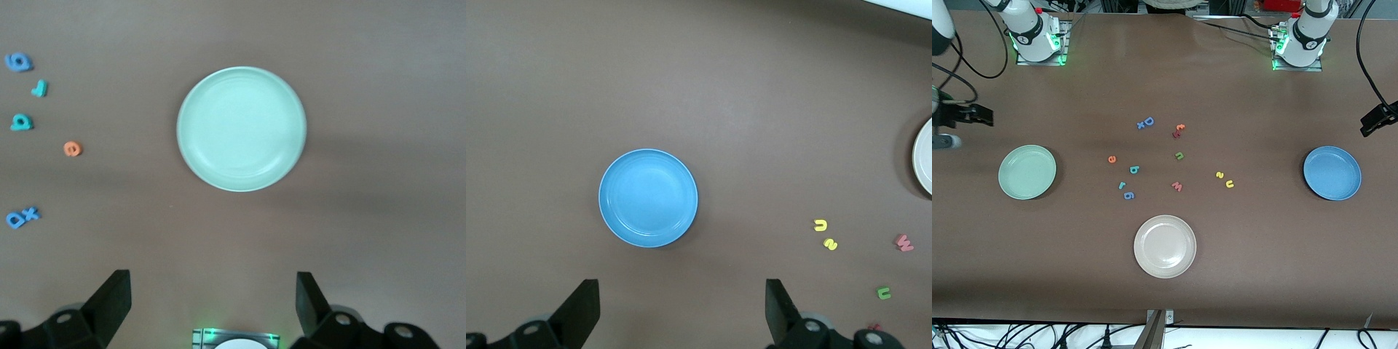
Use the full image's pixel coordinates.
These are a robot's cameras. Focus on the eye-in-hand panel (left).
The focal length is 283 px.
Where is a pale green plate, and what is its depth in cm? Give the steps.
Location: (242, 129)
Opposite edges: (183, 158), (299, 100)
Span in the image = √((299 − 183)² + (158 − 100)²) = 130 px
Real span ≈ 20.3 cm
Depth = focal length × real span / span in the image = 283 × 20.3 / 130 = 44.2 cm
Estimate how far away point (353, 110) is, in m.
0.45
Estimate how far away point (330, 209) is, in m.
0.51
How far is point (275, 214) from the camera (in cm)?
51.8
